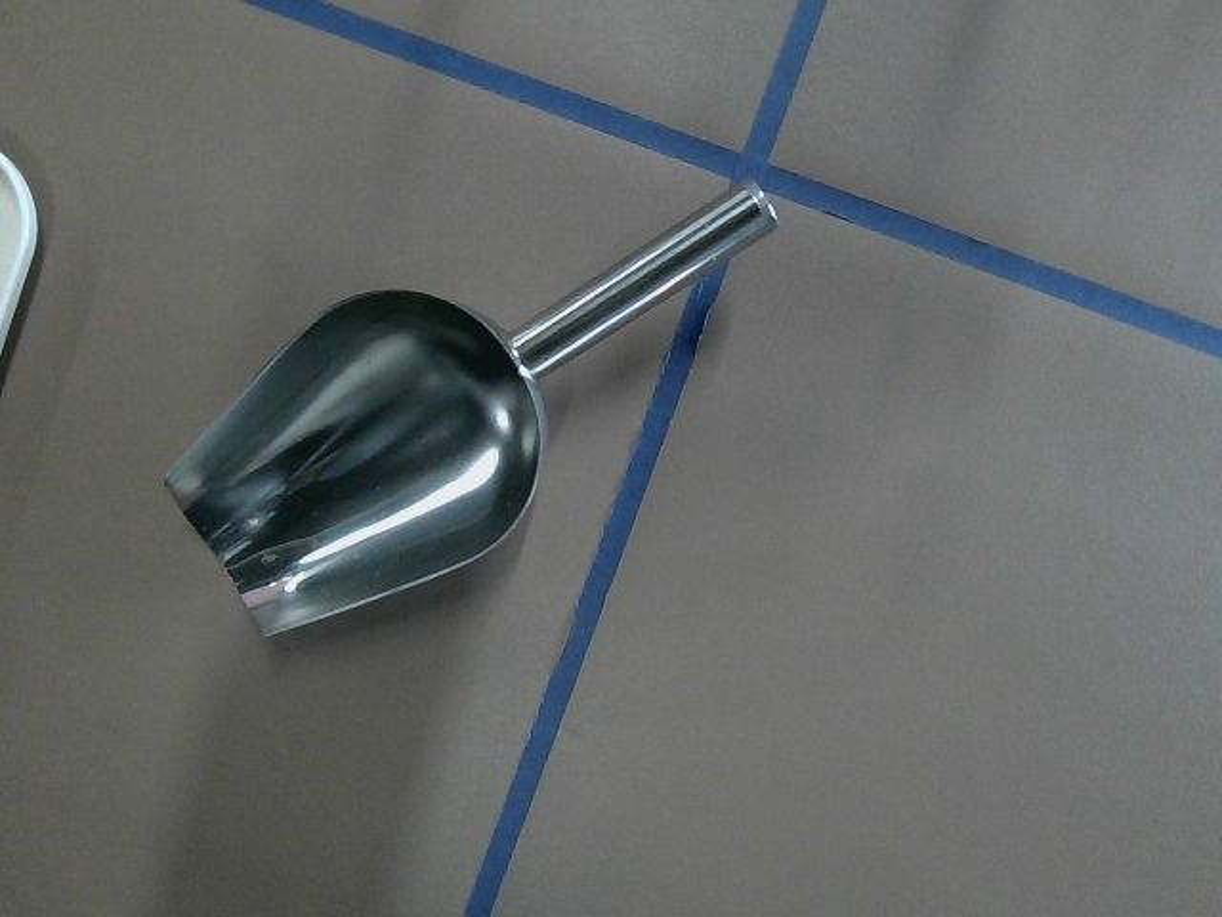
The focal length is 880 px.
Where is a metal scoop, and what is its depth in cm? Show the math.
Pixel: (363, 449)
Edge pixels: (218, 559), (761, 193)
Size in the image = sqrt((761 - 218)^2 + (559 - 193)^2) = 655 px
Physical size: about 22.9 cm
Depth = focal length * physical size / size in the image = 880 * 22.9 / 655 = 30.8 cm
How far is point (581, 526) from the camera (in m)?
0.337
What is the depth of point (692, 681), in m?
0.341
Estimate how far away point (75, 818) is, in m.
0.345
